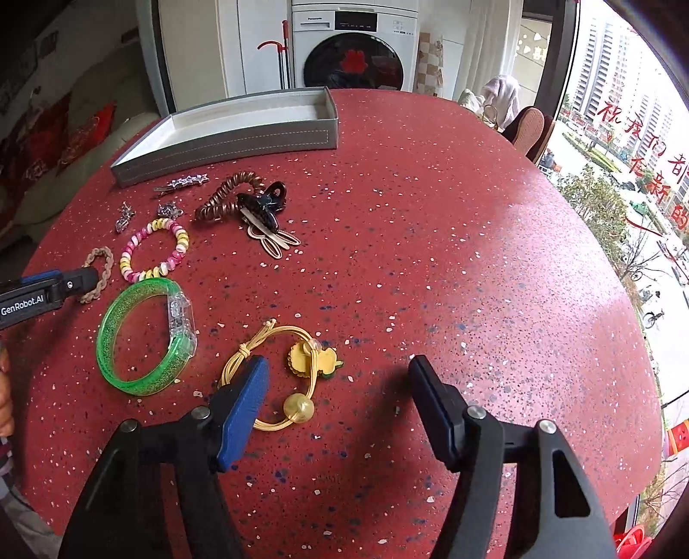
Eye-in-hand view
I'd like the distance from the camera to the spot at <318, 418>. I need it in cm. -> Roughly 11.2 centimetres
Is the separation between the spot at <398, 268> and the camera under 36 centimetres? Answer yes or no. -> Yes
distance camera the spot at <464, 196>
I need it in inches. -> Roughly 8.5 inches
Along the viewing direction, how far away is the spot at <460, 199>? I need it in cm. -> Roughly 21.1 centimetres
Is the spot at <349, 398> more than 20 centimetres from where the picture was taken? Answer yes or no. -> No
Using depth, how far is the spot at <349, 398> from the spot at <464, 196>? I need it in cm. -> Roughly 20.5 centimetres
